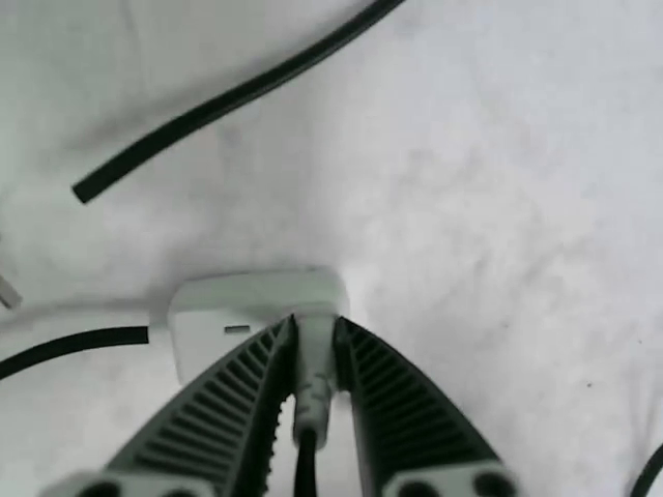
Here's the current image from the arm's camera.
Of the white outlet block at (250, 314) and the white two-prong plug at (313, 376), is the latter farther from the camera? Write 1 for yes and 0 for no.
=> 0
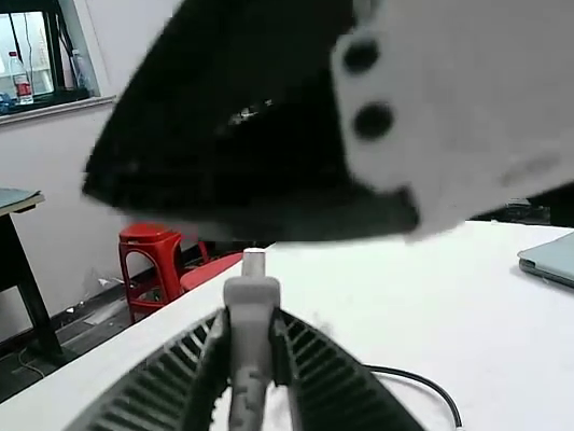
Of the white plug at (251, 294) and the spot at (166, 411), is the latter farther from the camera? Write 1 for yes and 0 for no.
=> 0
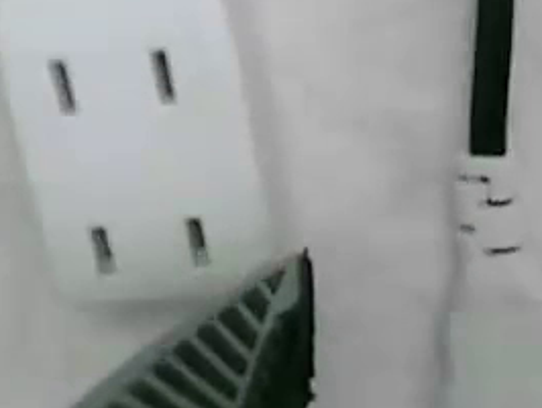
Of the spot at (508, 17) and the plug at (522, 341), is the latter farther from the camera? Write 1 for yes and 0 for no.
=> 1
